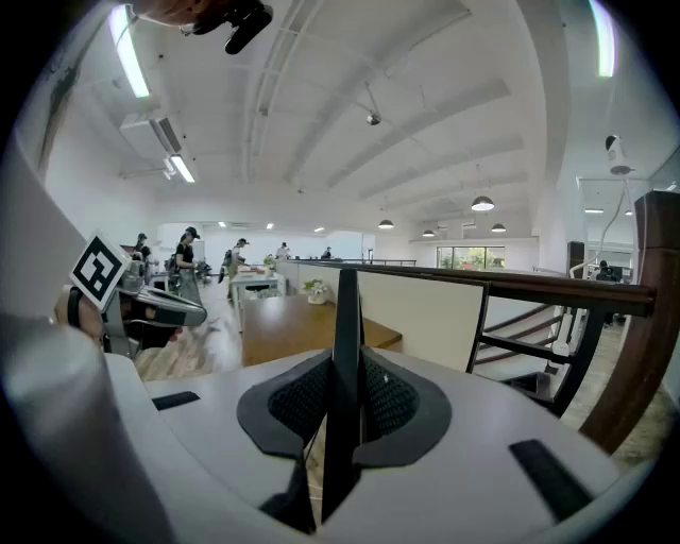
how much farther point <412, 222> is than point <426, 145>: 3.5 m
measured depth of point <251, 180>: 3.9 m
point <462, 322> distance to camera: 0.4 m
